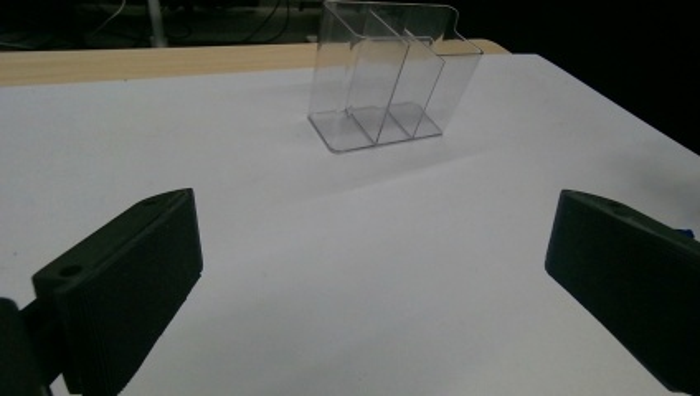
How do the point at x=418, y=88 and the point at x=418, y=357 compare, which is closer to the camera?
The point at x=418, y=357
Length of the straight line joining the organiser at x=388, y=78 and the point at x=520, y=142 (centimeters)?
18.9 centimeters
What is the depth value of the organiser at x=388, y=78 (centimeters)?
27.4 centimeters
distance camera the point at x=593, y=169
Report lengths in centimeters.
37.4 centimeters
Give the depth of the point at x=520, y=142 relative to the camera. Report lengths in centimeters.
38.0 centimeters
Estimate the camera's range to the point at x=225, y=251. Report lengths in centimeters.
21.9 centimeters
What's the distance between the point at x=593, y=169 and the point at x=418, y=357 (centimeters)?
30.5 centimeters
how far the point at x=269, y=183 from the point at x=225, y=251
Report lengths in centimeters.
6.6 centimeters
